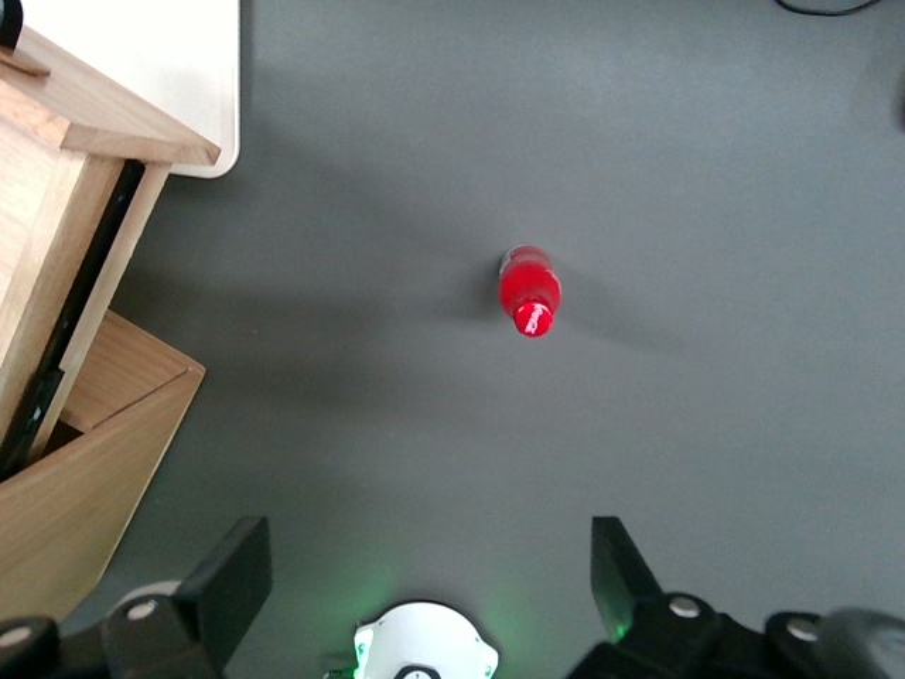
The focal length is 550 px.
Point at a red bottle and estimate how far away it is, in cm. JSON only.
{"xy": [530, 296], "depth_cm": 40.5}
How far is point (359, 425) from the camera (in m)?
0.637
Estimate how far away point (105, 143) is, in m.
0.285
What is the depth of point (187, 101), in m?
0.538
